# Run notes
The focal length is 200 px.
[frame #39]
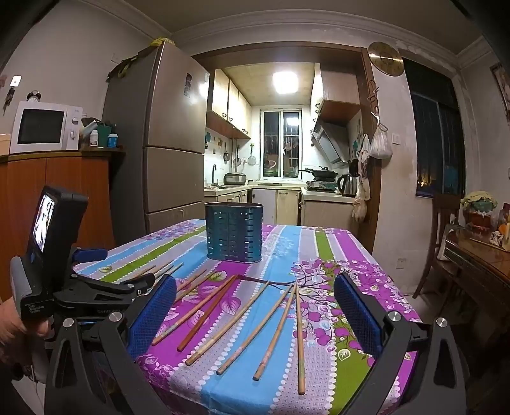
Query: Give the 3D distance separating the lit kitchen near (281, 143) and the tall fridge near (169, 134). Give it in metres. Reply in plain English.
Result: The real-world distance between the lit kitchen near (281, 143) and the tall fridge near (169, 134) is approximately 2.85 m.
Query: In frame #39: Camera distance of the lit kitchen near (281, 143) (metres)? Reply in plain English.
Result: Seen from the camera, the lit kitchen near (281, 143) lies at a depth of 3.49 m.
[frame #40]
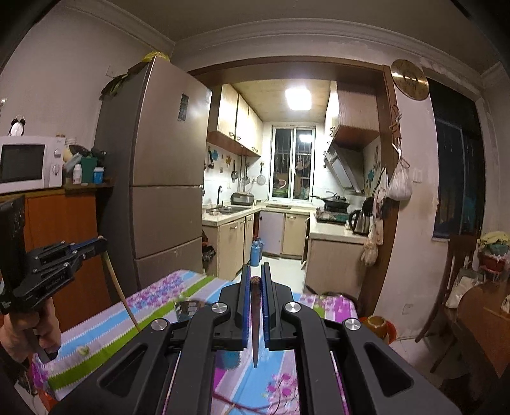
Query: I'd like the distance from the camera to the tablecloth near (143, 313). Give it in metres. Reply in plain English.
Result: The photo places the tablecloth near (143, 313) at a depth of 0.49 m.
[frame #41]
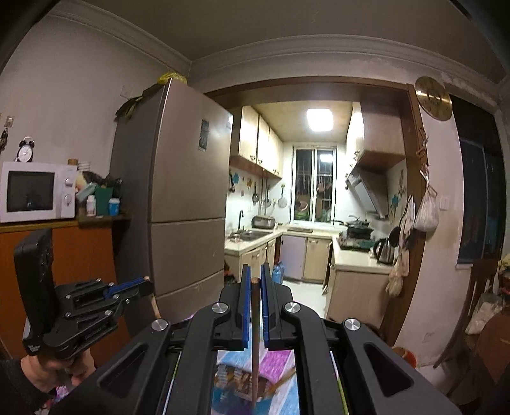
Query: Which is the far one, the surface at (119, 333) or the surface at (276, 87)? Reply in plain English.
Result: For the surface at (119, 333) versus the surface at (276, 87), the deeper object is the surface at (276, 87).
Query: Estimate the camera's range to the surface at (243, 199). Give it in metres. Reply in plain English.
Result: The depth of the surface at (243, 199) is 2.87 m.
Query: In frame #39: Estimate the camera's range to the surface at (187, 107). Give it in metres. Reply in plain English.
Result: From where the picture was taken, the surface at (187, 107) is about 1.07 m away.
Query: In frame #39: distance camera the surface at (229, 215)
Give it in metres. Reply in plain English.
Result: The camera is separated from the surface at (229, 215) by 0.46 m.
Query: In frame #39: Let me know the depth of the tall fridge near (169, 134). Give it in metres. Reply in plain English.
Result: The camera sees the tall fridge near (169, 134) at a depth of 0.97 m.
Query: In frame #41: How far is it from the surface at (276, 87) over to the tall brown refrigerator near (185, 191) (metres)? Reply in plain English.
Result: distance from the surface at (276, 87) to the tall brown refrigerator near (185, 191) is roughly 1.01 m
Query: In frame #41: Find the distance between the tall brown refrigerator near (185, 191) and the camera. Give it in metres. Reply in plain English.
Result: The distance from the camera to the tall brown refrigerator near (185, 191) is 0.90 m.
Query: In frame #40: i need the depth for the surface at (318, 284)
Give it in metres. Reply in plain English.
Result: The surface at (318, 284) has a depth from the camera of 1.52 m.
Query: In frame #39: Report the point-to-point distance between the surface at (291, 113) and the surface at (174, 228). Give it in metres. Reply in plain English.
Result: The actual distance between the surface at (291, 113) and the surface at (174, 228) is close to 3.40 m.
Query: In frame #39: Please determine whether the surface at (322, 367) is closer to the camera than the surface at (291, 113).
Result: yes
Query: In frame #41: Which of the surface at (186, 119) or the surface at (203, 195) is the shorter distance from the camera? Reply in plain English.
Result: Comparing the surface at (186, 119) and the surface at (203, 195), the smaller distance from the camera belongs to the surface at (186, 119).
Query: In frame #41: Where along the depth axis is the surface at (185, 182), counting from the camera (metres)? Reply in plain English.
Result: The distance from the camera to the surface at (185, 182) is 0.90 m.
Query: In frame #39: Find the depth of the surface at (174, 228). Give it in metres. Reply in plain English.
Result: The estimated depth of the surface at (174, 228) from the camera is 0.78 m.
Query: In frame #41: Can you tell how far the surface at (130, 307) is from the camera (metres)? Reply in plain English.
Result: By my estimate, the surface at (130, 307) is 0.90 m from the camera.
